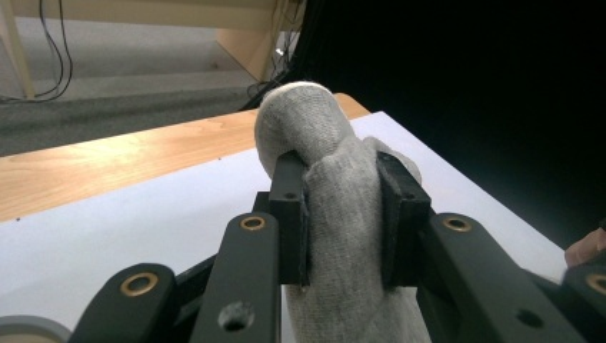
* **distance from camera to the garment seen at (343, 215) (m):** 0.086
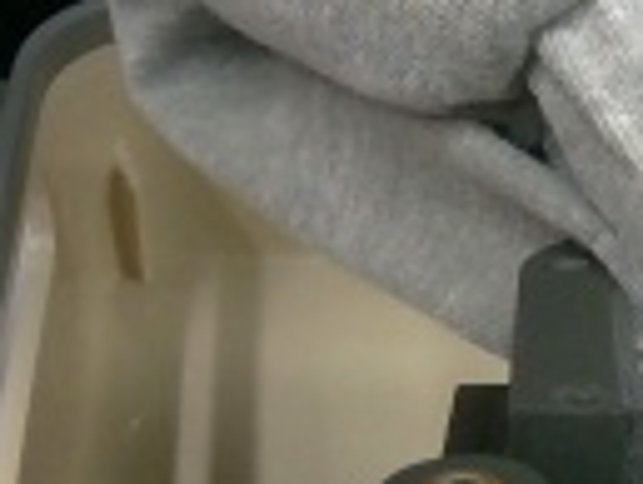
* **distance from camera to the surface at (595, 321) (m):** 0.090
